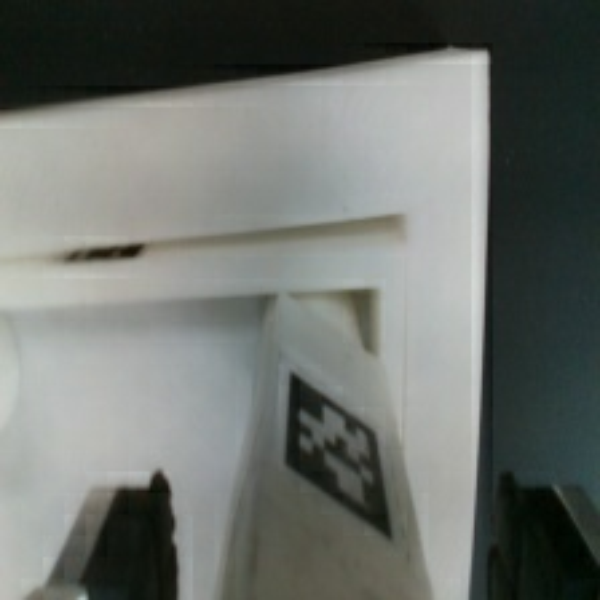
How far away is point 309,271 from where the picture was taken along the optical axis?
0.362ft

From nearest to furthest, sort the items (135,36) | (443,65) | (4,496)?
(443,65), (135,36), (4,496)

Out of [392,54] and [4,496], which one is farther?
[4,496]

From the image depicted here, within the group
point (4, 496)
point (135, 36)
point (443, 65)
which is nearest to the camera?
point (443, 65)

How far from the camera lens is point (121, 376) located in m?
0.144

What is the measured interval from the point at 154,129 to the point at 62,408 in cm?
7.7

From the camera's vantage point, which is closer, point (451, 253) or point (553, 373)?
point (451, 253)

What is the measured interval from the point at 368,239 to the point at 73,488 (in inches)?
4.62

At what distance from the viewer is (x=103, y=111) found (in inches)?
4.10

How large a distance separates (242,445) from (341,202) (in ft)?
0.220

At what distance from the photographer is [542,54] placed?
0.420ft

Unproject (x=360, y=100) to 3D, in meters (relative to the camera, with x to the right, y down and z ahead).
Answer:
(0.014, -0.027, 0.103)

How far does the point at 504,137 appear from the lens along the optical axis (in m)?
0.132

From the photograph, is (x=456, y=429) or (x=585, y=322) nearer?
(x=456, y=429)

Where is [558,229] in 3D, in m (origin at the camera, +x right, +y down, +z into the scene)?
(0.082, -0.012, 0.137)

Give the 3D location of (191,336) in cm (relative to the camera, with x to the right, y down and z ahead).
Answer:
(-3.8, 0.8, 14.1)

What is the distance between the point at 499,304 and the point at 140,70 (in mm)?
122

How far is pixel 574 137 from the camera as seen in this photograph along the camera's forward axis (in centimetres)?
13.2

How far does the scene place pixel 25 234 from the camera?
0.109 metres

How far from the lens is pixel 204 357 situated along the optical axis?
0.468 feet

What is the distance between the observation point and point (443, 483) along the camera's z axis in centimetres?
12.1

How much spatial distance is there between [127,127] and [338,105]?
0.170 feet
